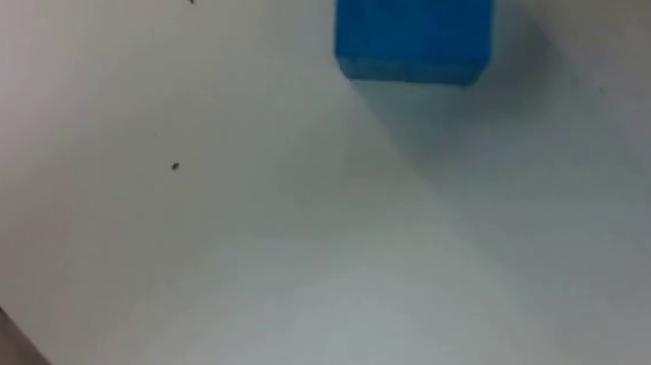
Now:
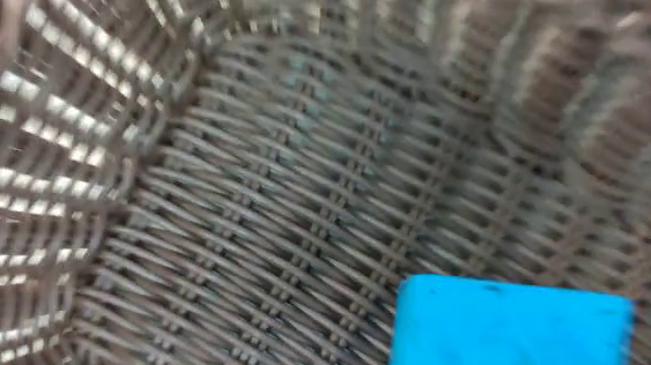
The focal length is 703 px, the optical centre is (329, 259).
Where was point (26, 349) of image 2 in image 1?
out of view
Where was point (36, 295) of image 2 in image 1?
out of view
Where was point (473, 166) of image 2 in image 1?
out of view
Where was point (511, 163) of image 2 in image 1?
out of view
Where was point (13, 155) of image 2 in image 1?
out of view
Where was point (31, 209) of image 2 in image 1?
out of view
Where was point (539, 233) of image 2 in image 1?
out of view
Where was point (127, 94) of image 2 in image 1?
out of view
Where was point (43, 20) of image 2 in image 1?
out of view
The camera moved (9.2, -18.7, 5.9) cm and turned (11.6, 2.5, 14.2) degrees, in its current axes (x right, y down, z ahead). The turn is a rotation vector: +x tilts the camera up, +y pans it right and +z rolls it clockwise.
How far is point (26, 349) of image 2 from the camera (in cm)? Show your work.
Same point in image 1: out of view, so can't triangulate
Depth ≈ 20.7 cm
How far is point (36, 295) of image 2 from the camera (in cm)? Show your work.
Same point in image 1: out of view, so can't triangulate
Depth ≈ 20.7 cm
